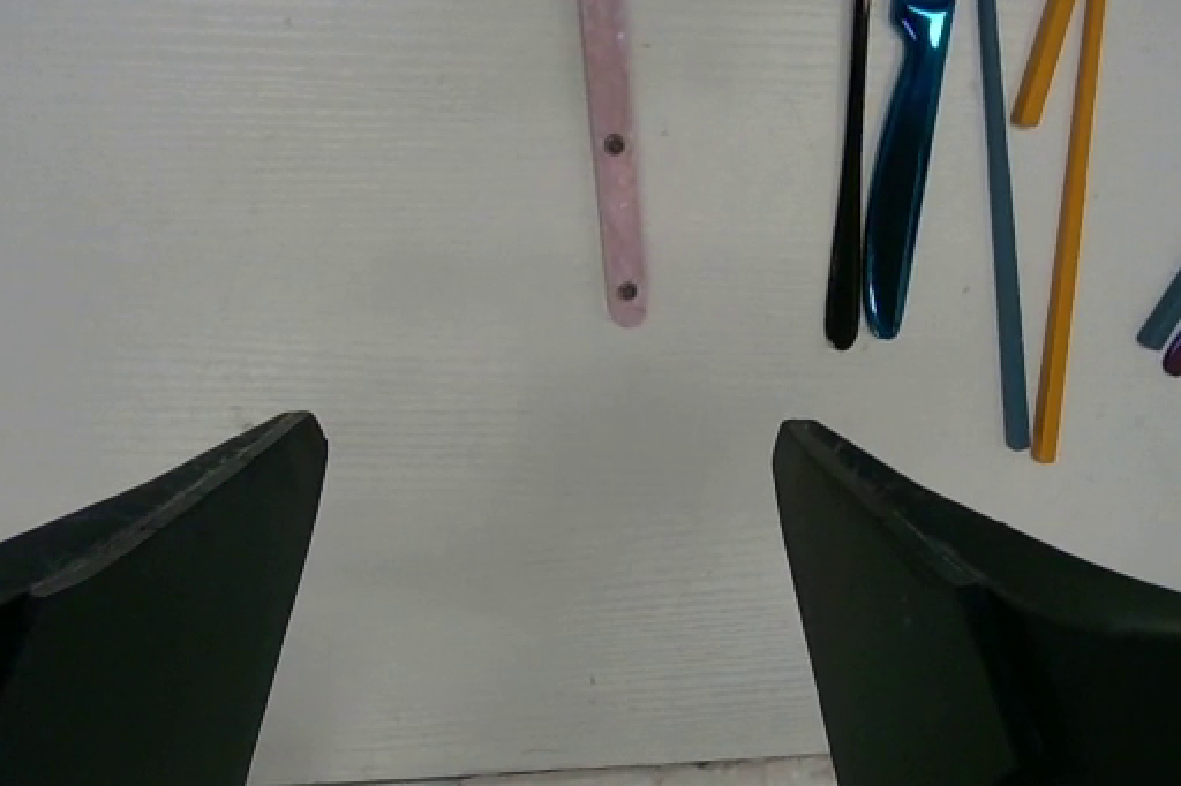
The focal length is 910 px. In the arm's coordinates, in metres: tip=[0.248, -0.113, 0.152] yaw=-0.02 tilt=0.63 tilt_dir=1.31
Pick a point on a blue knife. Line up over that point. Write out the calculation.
Blue knife: at (919, 19)
Where the gripper would land: (488, 269)
Error right in the picture ≈ 0.131 m
Error up in the picture ≈ 0.076 m
Picture right, in the arm's axes = (cos(yaw), sin(yaw)) = (cos(-0.02), sin(-0.02)) = (1.000, -0.020)
Picture up, in the arm's axes = (-sin(yaw), cos(yaw)) = (0.020, 1.000)
Move = error right · picture right + error up · picture up = 0.131 · (1.000, -0.020) + 0.076 · (0.020, 1.000) = (0.133, 0.073) m
New position = tip + move = (0.248, -0.113) + (0.133, 0.073) = (0.381, -0.040) m
Length of the move = √(0.133² + 0.073²) = 0.152 m
Lined up before the move (within 0.02 m)? 0.152 ≥ 0.02, so no
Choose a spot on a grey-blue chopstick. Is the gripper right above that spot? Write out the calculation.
Grey-blue chopstick: at (995, 180)
Where the gripper would land: (488, 269)
Error right in the picture ≈ 0.164 m
Error up in the picture ≈ 0.026 m
Picture right, in the arm's axes = (cos(yaw), sin(yaw)) = (cos(-0.02), sin(-0.02)) = (1.000, -0.020)
Picture up, in the arm's axes = (-sin(yaw), cos(yaw)) = (0.020, 1.000)
Move = error right · picture right + error up · picture up = 0.164 · (1.000, -0.020) + 0.026 · (0.020, 1.000) = (0.165, 0.023) m
New position = tip + move = (0.248, -0.113) + (0.165, 0.023) = (0.413, -0.090) m
Length of the move = √(0.165² + 0.023²) = 0.167 m
Lined up (within 0.02 m)? 0.167 ≥ 0.02, so no
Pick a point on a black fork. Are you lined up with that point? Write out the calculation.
Black fork: at (856, 88)
Where the gripper would land: (488, 269)
Error right in the picture ≈ 0.113 m
Error up in the picture ≈ 0.055 m
Picture right, in the arm's axes = (cos(yaw), sin(yaw)) = (cos(-0.02), sin(-0.02)) = (1.000, -0.020)
Picture up, in the arm's axes = (-sin(yaw), cos(yaw)) = (0.020, 1.000)
Move = error right · picture right + error up · picture up = 0.113 · (1.000, -0.020) + 0.055 · (0.020, 1.000) = (0.114, 0.053) m
New position = tip + move = (0.248, -0.113) + (0.114, 0.053) = (0.362, -0.060) m
Length of the move = √(0.114² + 0.053²) = 0.126 m
Lined up (within 0.02 m)? 0.126 ≥ 0.02, so no
